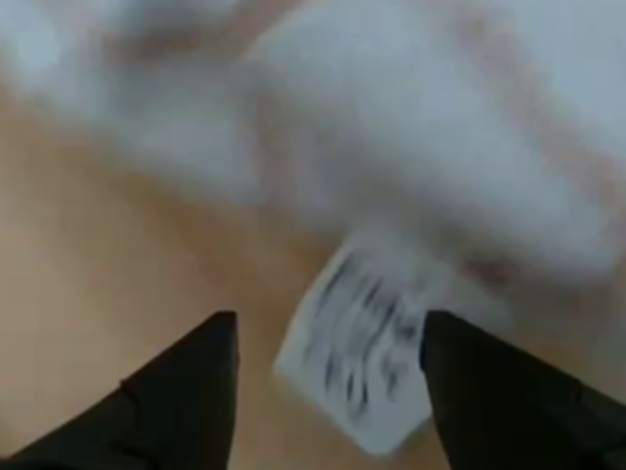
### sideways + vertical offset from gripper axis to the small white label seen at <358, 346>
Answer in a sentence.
Jog 0.6 cm to the right and 1.1 cm down.

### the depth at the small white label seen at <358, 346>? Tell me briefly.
About 12.7 cm.

